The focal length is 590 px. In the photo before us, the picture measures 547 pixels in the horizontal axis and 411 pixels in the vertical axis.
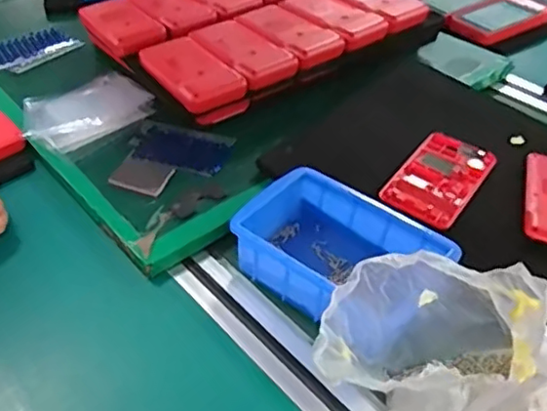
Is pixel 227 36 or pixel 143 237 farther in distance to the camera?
pixel 227 36

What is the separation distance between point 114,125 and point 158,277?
7.68 inches

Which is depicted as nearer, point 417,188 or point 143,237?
point 143,237

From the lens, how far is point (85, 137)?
0.570m

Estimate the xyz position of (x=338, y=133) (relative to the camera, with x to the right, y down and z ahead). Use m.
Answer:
(0.064, -0.074, 0.634)

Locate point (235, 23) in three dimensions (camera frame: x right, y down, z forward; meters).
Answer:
(-0.045, -0.202, 0.669)

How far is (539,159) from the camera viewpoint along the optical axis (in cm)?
58.9

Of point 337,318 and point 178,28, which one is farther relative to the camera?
point 178,28

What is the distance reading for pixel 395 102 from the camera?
2.241 ft

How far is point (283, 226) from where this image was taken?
0.522 m

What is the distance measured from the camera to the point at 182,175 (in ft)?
1.801

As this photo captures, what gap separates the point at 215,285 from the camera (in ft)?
1.575

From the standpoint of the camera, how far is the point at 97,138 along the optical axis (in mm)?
576

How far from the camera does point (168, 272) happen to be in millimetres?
479

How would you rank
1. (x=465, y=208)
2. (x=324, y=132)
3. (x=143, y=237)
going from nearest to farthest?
1. (x=143, y=237)
2. (x=465, y=208)
3. (x=324, y=132)

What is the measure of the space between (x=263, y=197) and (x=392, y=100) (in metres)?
0.264

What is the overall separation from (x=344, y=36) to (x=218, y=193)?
23.9 cm

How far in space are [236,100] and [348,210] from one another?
6.43 inches

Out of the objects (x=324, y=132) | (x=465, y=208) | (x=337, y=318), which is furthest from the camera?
(x=324, y=132)

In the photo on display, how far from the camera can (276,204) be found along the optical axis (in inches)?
19.66

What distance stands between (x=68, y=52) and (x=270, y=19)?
25.7cm

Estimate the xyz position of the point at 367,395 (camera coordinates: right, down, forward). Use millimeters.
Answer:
(62, 132, 424)

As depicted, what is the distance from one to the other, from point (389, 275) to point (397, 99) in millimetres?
353
